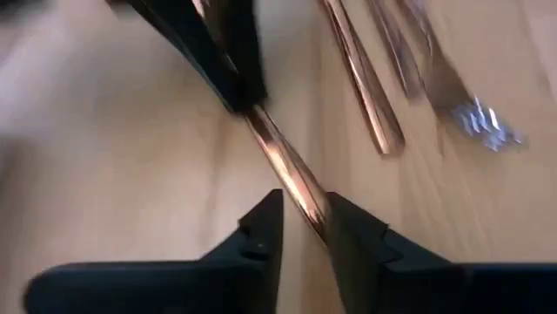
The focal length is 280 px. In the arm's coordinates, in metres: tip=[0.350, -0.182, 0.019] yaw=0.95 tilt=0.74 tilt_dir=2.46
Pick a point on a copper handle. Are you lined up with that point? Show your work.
Copper handle: at (287, 170)
Spot straight below the gripper: (300, 220)
Error right in the image ≈ -0.005 m
Error up in the image ≈ 0.025 m
Image right, in the arm's axes = (cos(yaw), sin(yaw)) = (cos(0.95), sin(0.95)) = (0.582, 0.813)
Image up, in the arm's axes = (-sin(yaw), cos(yaw)) = (-0.813, 0.582)
Move = error right × image right + error up × image up = -0.005 × (0.582, 0.813) + 0.025 × (-0.813, 0.582) = (-0.023, 0.010) m
Goal = tip + move = (0.350, -0.182) + (-0.023, 0.010) = (0.327, -0.172) m
Distance to move = √((-0.023)² + 0.010²) = 0.025 m
Lined up (within 0.02 m)? 0.025 ≥ 0.02, so no
